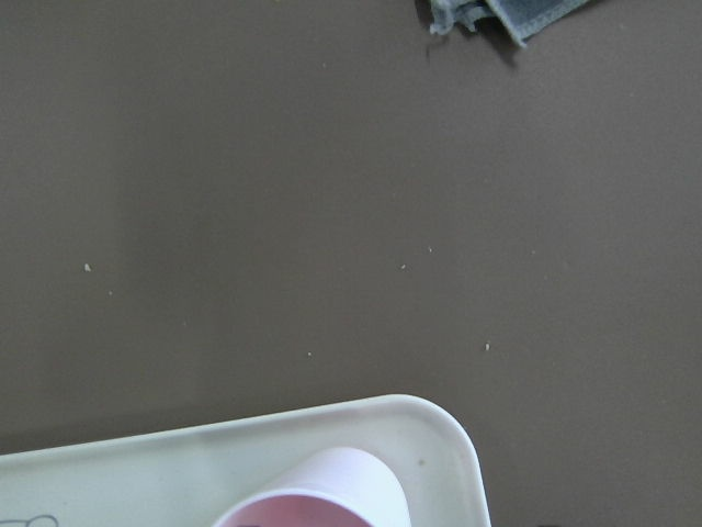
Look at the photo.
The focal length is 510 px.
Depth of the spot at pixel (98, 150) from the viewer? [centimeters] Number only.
27.3
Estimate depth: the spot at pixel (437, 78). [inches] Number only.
9.7
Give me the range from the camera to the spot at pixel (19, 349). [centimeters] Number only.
27.4
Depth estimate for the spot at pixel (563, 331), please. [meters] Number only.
0.230
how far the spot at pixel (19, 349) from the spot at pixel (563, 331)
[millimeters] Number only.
280
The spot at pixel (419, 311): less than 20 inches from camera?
Yep
